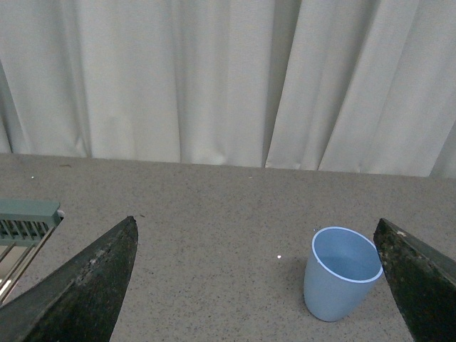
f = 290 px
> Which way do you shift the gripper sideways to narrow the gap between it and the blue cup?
right
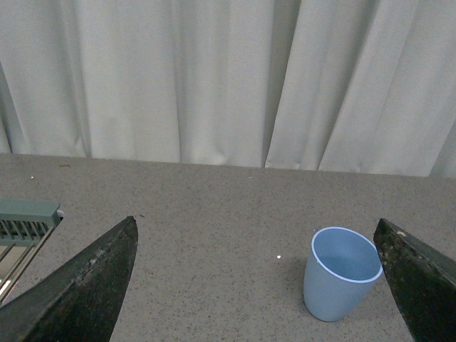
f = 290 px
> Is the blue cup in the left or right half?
right
